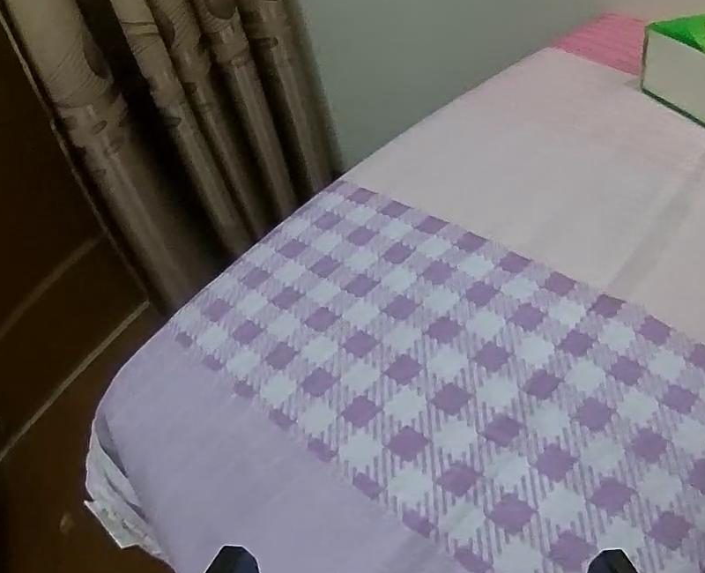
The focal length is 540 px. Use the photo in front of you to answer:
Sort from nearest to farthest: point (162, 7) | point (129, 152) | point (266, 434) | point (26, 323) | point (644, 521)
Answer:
point (644, 521)
point (266, 434)
point (162, 7)
point (129, 152)
point (26, 323)

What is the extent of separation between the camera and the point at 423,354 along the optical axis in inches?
9.07

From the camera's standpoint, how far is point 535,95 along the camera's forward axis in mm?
368

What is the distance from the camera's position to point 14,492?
87.6cm

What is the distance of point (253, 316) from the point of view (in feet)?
0.881

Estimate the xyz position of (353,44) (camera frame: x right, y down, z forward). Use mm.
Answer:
(-8, -394, 817)

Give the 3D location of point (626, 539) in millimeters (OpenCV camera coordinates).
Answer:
(95, 85, 156)

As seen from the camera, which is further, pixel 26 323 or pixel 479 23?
pixel 26 323

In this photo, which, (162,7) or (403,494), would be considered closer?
(403,494)

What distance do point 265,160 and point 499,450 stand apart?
2.705ft

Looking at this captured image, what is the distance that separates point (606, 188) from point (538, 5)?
39.0 cm

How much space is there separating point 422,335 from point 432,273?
38mm

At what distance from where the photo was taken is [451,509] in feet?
0.593

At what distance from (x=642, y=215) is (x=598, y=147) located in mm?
70

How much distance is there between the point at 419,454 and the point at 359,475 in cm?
2.5

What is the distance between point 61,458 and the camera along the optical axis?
898 millimetres

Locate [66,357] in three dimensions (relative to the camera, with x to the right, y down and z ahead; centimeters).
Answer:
(-58.5, 11.3, 99.1)

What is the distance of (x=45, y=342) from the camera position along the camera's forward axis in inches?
37.14

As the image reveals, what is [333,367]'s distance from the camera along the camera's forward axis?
237 mm

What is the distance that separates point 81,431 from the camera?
3.047 feet

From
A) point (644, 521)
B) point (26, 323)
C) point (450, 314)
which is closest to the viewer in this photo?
point (644, 521)

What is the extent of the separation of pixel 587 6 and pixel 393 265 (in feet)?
1.478

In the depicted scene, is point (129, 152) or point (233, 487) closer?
point (233, 487)
